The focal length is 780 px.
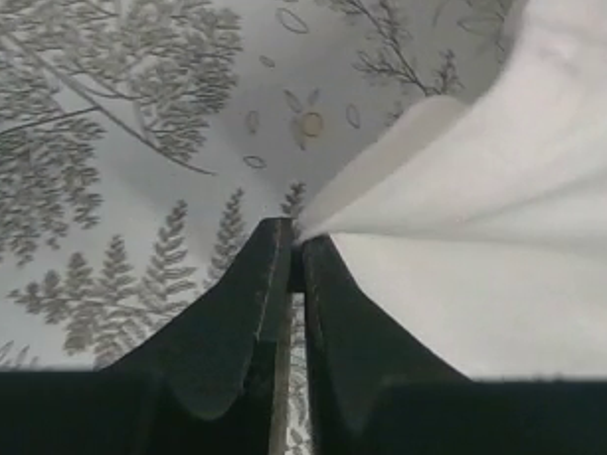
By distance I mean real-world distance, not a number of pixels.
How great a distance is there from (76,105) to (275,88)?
0.058 m

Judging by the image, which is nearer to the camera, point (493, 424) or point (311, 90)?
point (493, 424)

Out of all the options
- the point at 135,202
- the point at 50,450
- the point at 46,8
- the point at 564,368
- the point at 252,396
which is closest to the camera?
the point at 50,450

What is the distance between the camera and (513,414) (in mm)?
33

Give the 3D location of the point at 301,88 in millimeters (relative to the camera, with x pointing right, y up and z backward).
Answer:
(-1, 43, -233)

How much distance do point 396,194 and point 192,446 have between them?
0.420 ft

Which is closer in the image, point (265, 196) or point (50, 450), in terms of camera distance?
point (50, 450)

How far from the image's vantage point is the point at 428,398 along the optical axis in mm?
34

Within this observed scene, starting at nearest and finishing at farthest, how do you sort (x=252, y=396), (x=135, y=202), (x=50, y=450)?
(x=50, y=450) → (x=252, y=396) → (x=135, y=202)

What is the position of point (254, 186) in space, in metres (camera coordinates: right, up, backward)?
(-0.015, 0.013, -0.236)

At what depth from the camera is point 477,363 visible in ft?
0.768

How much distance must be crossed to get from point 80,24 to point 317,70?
0.234ft

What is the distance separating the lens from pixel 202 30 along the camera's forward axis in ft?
0.712

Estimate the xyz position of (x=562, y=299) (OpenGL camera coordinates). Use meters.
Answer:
(0.077, -0.021, -0.235)

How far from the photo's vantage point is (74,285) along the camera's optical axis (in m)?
0.223

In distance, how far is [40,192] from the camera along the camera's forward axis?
0.212 m

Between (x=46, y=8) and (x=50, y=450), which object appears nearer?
(x=50, y=450)

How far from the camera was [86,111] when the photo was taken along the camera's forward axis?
0.211 metres

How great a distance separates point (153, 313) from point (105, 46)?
0.262 feet

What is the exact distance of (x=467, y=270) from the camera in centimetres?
20.9

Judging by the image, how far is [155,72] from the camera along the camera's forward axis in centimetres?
21.5

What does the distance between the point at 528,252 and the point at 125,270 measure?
0.114 meters
